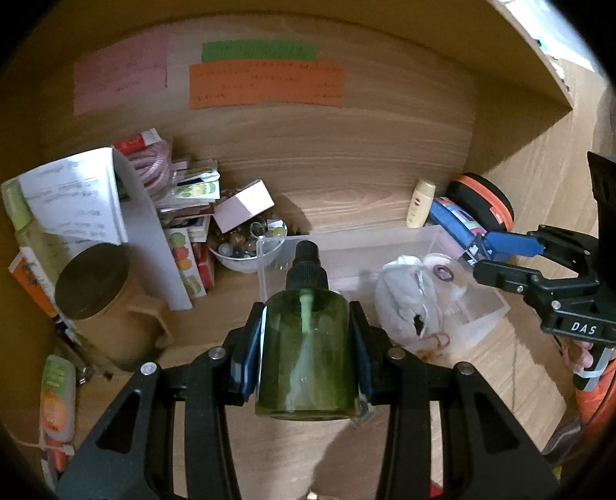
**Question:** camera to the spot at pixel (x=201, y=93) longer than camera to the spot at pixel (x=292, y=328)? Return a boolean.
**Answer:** True

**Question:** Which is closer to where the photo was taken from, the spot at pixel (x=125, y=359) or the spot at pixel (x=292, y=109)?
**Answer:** That's the spot at pixel (x=125, y=359).

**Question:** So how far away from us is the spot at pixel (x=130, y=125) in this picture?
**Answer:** Approximately 20.9 centimeters.

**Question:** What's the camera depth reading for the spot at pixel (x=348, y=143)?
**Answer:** The depth is 33.0 centimeters.

